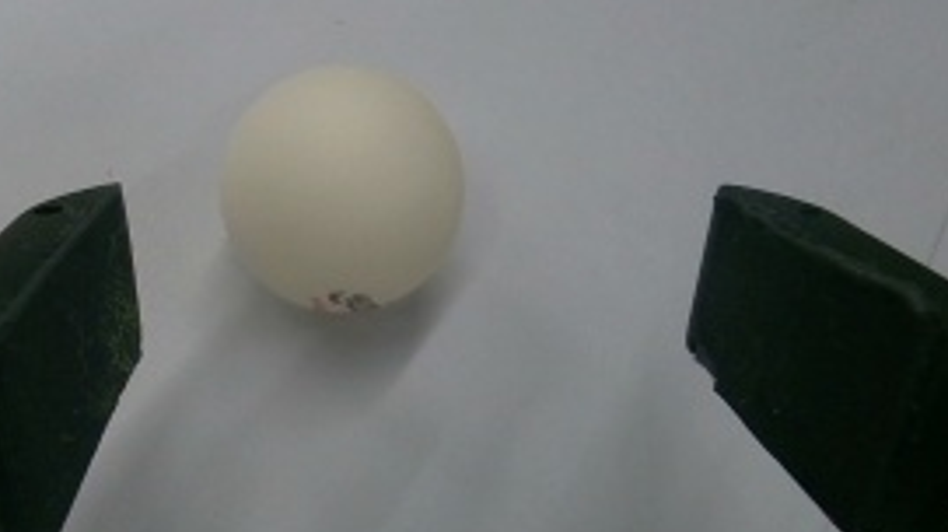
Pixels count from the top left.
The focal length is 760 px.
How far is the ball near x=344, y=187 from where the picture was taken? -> 11cm
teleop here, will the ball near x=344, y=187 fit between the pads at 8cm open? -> yes
